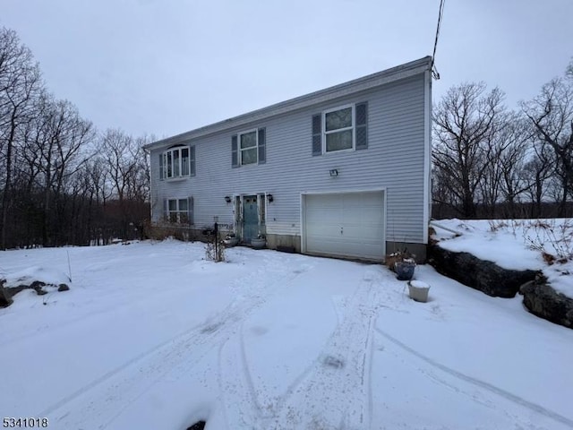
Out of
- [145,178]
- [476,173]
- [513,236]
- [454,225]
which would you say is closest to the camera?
[513,236]

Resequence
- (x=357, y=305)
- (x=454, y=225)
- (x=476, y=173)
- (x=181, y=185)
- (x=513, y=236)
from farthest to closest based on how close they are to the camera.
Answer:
1. (x=476, y=173)
2. (x=181, y=185)
3. (x=454, y=225)
4. (x=513, y=236)
5. (x=357, y=305)

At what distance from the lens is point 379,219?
7.80m

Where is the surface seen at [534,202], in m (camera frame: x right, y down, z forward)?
(17.12, -0.89, 17.38)

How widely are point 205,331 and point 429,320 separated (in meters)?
3.17

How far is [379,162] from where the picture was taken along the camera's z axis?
7.52m

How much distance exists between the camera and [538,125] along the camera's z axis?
16.6 metres

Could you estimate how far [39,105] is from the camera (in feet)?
49.8

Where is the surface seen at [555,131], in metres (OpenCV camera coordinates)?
(17.47, -5.43, 16.38)

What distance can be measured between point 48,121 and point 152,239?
1321 cm

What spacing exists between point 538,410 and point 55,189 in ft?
85.7

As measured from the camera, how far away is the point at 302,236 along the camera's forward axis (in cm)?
911

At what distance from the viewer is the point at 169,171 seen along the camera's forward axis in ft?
44.1

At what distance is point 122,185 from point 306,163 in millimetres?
23518

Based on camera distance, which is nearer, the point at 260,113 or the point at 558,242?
the point at 558,242

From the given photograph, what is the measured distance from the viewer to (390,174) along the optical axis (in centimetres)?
735

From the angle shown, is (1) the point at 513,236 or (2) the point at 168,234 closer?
(1) the point at 513,236

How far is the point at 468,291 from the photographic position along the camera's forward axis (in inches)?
190

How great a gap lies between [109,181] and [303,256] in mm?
25335

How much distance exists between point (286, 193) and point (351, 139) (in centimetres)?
295

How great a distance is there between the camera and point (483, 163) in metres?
17.7

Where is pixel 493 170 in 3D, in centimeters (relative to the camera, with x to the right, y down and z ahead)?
(1470, -314, 1789)

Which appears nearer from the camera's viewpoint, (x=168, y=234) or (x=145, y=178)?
(x=168, y=234)
